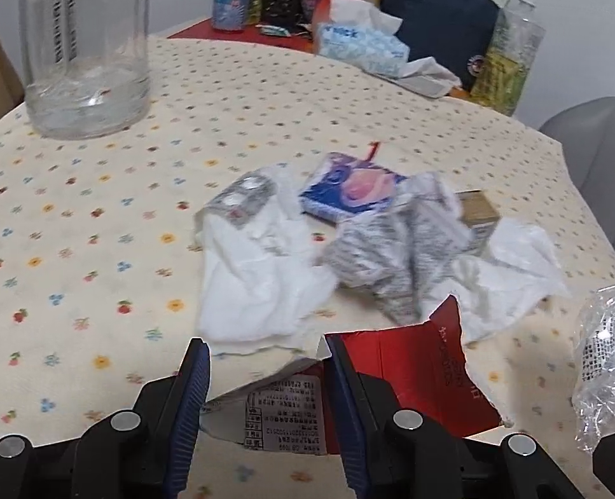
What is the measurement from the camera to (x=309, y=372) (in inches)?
4.60

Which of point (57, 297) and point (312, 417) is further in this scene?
point (57, 297)

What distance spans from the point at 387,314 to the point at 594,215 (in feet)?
2.10

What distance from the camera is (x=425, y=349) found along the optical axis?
4.36 inches

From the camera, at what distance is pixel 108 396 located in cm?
14.1

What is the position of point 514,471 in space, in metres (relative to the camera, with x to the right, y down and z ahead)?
(0.042, 0.043, 0.060)

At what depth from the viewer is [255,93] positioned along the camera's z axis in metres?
0.40

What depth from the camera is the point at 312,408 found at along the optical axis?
115 mm

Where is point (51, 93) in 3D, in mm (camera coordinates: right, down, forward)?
(-204, -128, 249)

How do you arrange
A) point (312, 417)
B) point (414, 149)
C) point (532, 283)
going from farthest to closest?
point (414, 149) → point (532, 283) → point (312, 417)

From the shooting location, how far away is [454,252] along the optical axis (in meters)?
0.17

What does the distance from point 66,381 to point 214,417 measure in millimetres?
75

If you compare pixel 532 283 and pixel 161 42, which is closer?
pixel 532 283

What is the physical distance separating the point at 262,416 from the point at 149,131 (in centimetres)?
26.9

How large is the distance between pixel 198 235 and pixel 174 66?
0.32 meters

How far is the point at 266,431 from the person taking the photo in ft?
0.38

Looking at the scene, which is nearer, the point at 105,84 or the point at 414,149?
the point at 105,84

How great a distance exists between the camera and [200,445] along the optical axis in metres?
0.14

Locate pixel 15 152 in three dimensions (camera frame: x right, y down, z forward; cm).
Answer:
(-23.9, -8.2, 25.0)

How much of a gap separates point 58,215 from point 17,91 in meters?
0.38

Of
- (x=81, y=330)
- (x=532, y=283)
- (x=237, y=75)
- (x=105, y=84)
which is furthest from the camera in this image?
(x=237, y=75)

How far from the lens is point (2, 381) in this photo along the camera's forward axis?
0.421 feet

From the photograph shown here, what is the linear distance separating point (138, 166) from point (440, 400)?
0.25 meters
